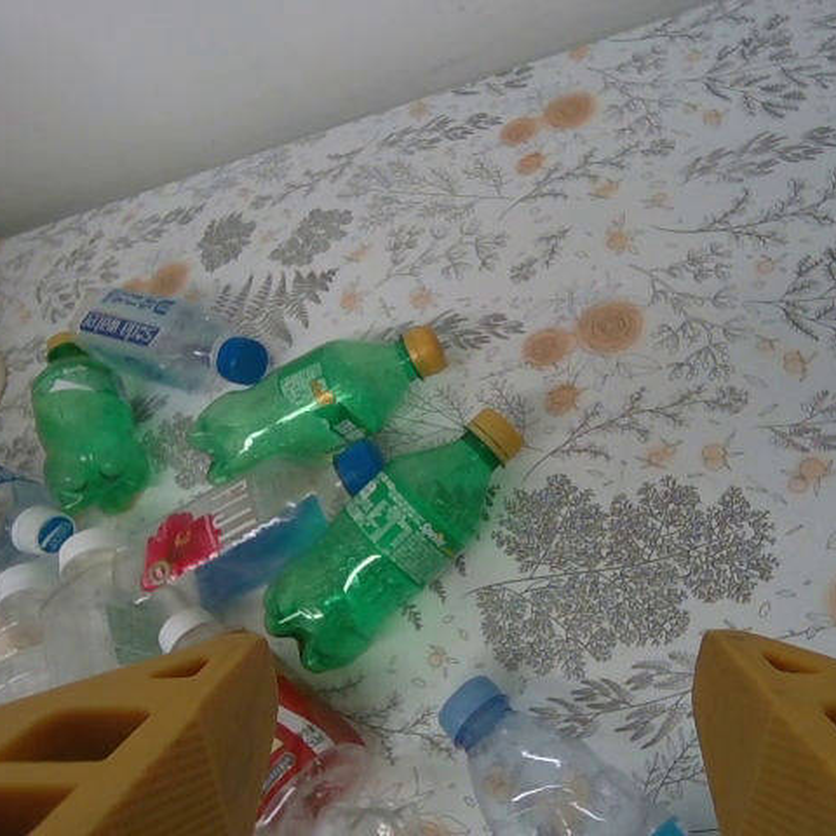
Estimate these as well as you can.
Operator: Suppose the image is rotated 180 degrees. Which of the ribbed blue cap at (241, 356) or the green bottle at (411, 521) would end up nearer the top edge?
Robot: The green bottle.
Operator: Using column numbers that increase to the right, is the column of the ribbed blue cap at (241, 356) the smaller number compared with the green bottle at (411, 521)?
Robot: Yes.
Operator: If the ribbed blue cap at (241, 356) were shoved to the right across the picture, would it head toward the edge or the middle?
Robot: The middle.
